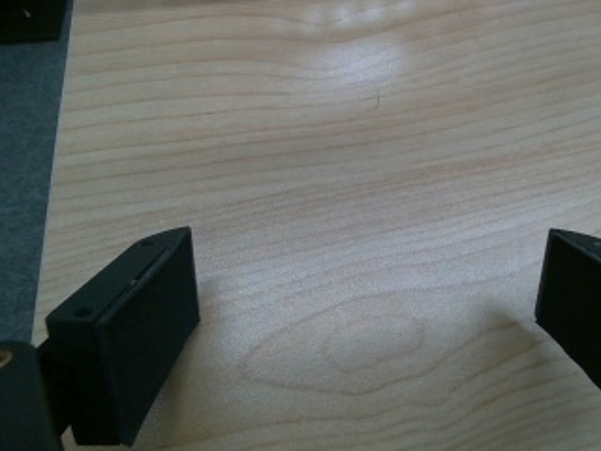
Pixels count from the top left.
Where along the depth axis is the point at (344, 94), counting from the camera in cm? Return JSON.
Answer:
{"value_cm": 14.2}
Tell me the distance from the camera to the point at (348, 380). (in cm) Return JSON.
Answer:
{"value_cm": 9.8}
Does the point at (325, 93) lie beyond 6 centimeters of the camera? Return JSON.
Answer:
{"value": true}
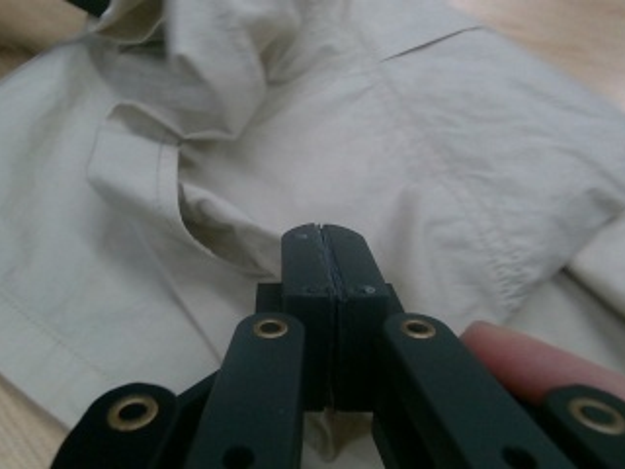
Where along the depth axis is the point at (561, 26), counting from the camera in cm? Return JSON.
Answer:
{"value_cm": 26.5}
Tell me the distance from the camera to the point at (510, 364). (in cm) Return JSON.
Answer:
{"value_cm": 7.2}
Does the point at (411, 360) lie beyond 4 centimeters of the camera? Return JSON.
Answer:
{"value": true}
